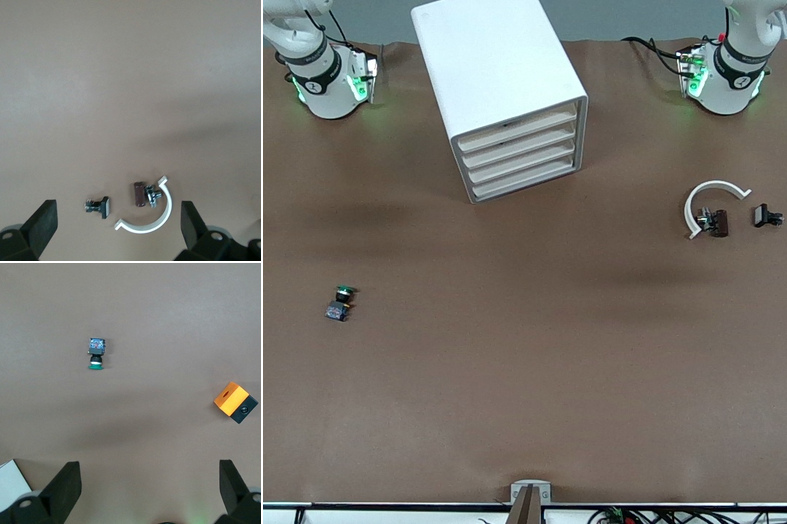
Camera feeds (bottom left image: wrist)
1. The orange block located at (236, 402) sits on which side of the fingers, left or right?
right
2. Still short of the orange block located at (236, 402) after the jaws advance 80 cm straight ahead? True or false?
false
